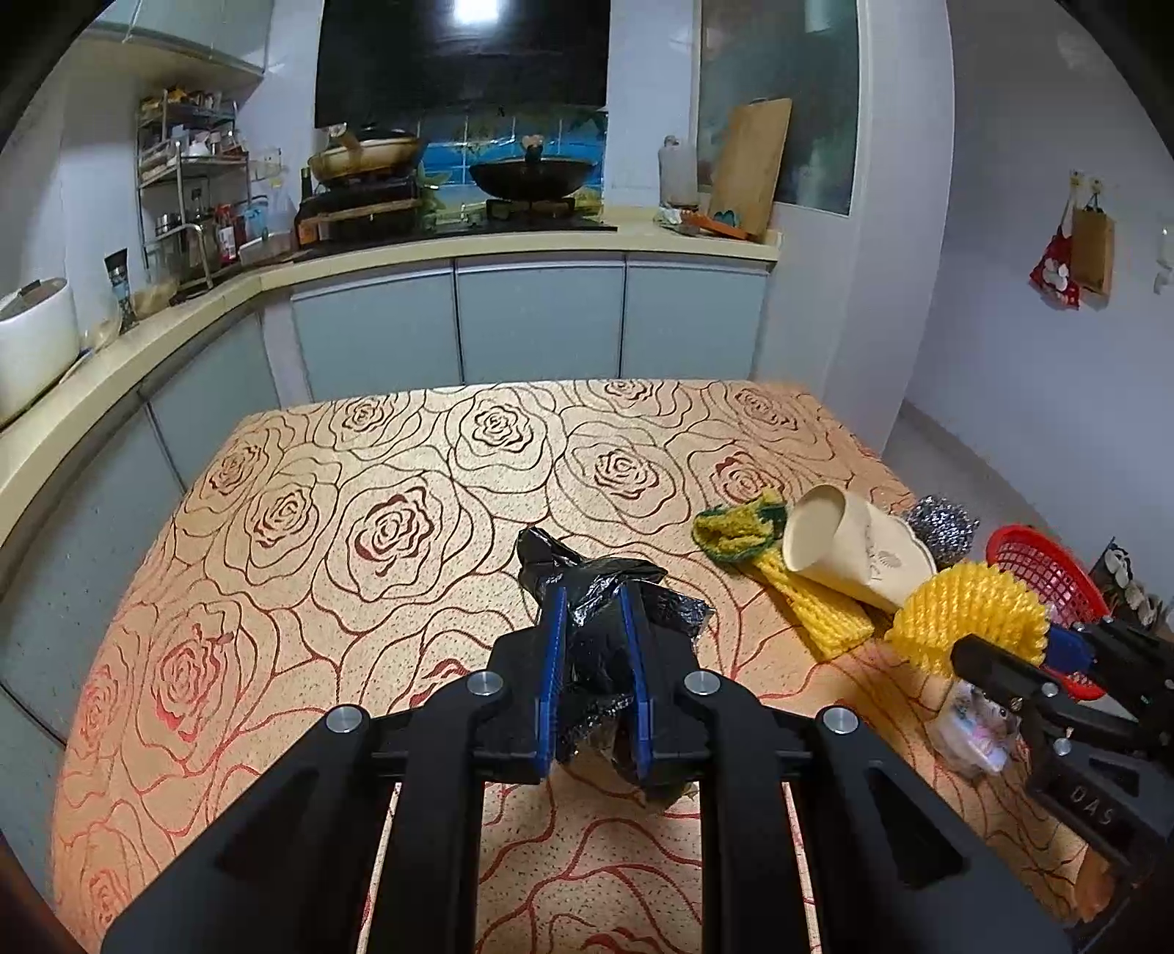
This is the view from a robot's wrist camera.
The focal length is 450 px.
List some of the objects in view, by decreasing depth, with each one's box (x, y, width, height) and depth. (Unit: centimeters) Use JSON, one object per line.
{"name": "wooden cutting board", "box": [708, 98, 84, 138], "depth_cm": 89.4}
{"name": "black wok", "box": [469, 147, 125, 55], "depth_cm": 85.8}
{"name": "black wok", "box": [308, 123, 118, 66], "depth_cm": 73.6}
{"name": "yellow knitted cloth", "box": [693, 489, 181, 172], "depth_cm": 25.8}
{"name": "beige paper cup", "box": [782, 485, 154, 128], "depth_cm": 20.7}

